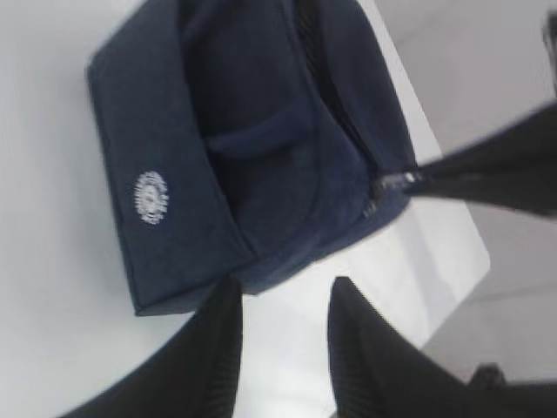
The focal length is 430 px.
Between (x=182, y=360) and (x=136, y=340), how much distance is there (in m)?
0.172

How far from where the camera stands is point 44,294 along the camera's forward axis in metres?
0.211

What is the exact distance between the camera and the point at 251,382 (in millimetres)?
280

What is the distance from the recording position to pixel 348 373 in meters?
0.093

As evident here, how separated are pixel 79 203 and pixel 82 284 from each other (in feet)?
0.142

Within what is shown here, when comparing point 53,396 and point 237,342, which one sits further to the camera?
point 53,396

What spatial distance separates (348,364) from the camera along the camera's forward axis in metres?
0.093

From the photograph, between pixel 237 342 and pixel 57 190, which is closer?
pixel 237 342

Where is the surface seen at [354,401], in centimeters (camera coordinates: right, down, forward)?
(1.5, 4.2, 8.8)

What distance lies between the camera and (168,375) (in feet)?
0.238

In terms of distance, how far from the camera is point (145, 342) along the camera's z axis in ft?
0.768

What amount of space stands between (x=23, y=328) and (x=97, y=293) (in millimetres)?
36

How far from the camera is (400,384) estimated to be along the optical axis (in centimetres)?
6.9

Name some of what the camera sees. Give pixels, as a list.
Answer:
- white round logo (150,197)

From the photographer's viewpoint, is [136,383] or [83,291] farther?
[83,291]

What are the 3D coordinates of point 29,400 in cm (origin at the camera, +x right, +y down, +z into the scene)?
(-11.3, 9.1, 19.3)

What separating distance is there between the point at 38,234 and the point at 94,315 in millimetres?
50

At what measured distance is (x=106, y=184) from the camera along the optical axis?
0.246 metres
